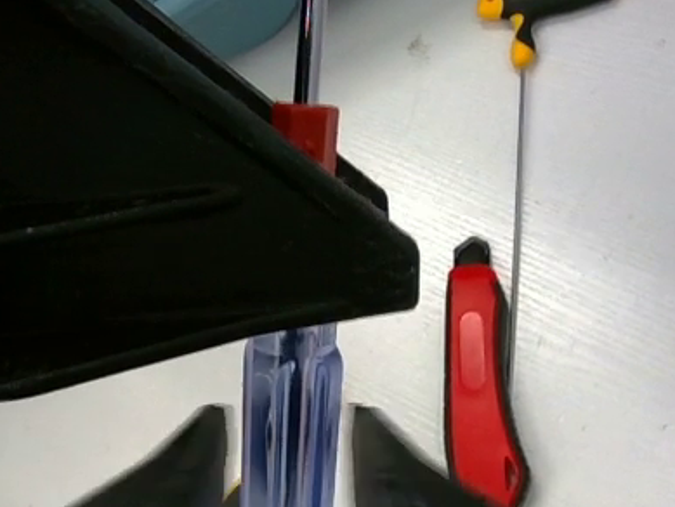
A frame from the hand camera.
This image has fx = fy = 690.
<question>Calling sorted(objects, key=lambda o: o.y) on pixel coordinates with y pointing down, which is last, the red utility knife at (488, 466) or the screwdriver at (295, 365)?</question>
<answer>the red utility knife</answer>
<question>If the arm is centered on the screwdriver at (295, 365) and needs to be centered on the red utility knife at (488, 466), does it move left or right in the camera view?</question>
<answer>right</answer>
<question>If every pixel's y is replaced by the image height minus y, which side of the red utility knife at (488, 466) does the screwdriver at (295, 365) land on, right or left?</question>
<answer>left</answer>
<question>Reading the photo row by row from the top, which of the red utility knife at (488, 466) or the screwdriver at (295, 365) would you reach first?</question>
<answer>the screwdriver</answer>
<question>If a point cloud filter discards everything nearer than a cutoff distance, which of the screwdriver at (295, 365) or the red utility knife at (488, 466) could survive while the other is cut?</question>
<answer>the red utility knife</answer>
